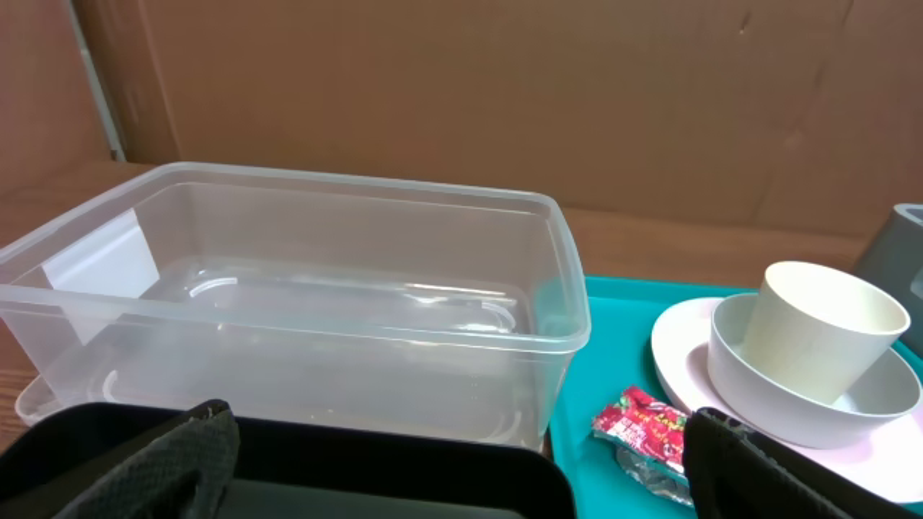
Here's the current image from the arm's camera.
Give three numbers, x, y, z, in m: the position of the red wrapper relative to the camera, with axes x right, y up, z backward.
[0.109, -0.101, -0.289]
